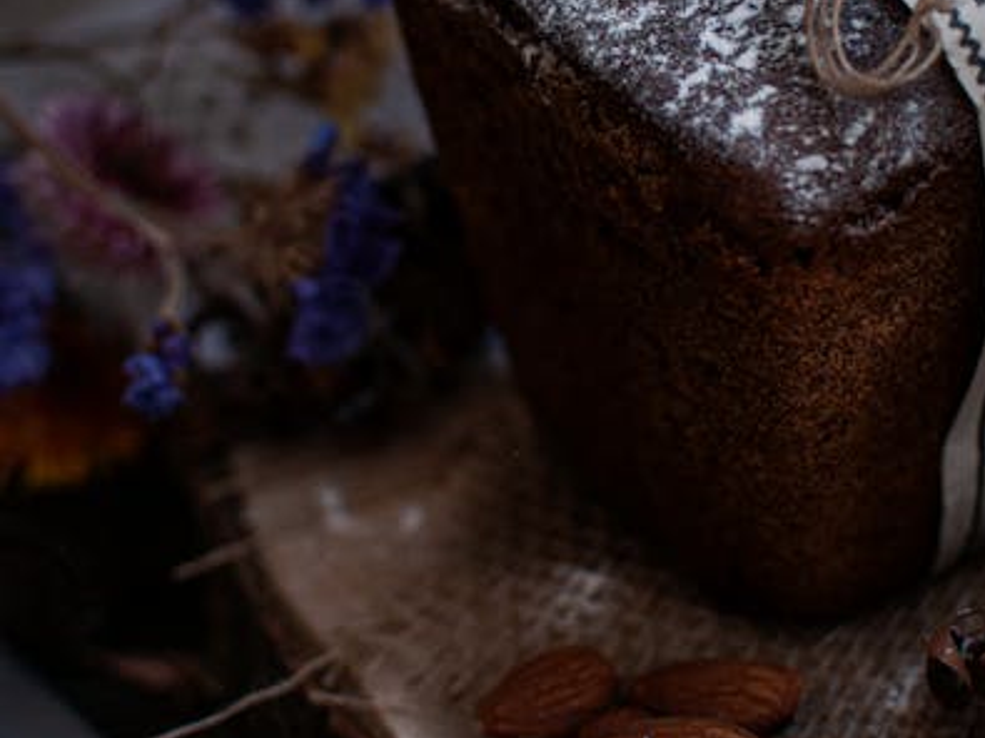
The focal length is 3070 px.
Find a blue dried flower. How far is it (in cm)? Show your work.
Location: (345, 268)
Opposite edges: (322, 365), (365, 165)
Size in pixels = √((365 − 322)² + (365 − 165)²) = 205 px
Real size ≈ 2.8 cm
Depth = focal length × real size / size in pixels = 3070 × 2.8 / 205 = 41.9 cm
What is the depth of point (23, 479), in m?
0.431
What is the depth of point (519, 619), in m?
0.409
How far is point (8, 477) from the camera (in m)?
0.433
